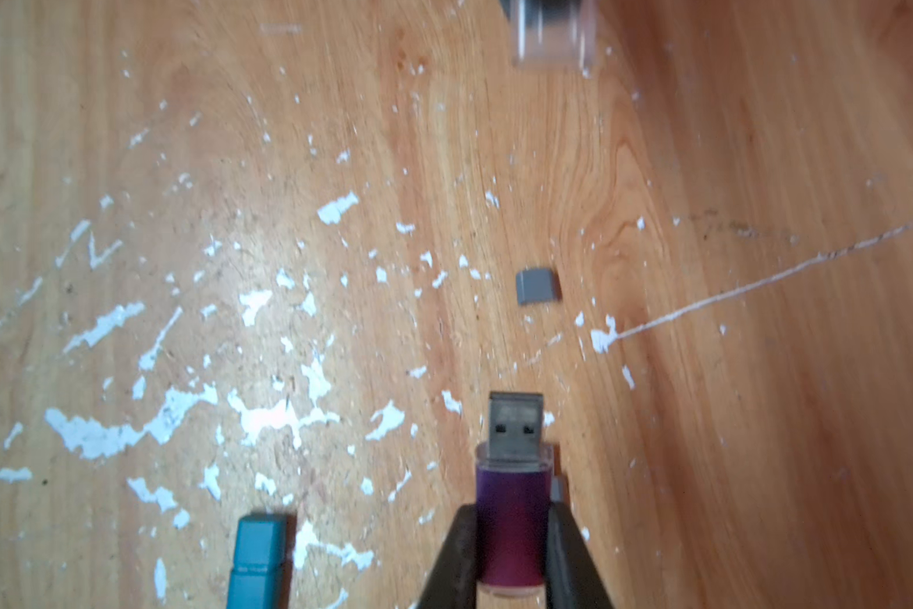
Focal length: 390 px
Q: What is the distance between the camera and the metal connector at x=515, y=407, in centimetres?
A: about 9.4 centimetres
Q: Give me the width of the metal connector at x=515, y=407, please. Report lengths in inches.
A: about 0.5 inches
